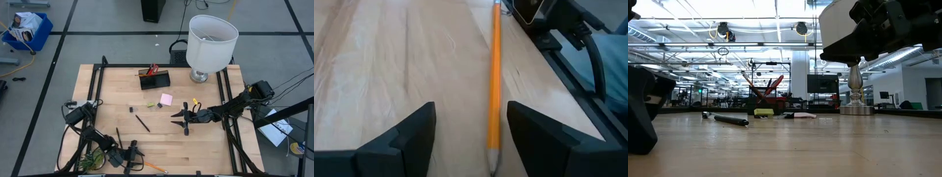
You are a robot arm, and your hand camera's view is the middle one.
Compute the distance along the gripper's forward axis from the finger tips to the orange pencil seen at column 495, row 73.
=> Roughly 23 millimeters.
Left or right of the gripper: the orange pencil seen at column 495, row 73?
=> Right.
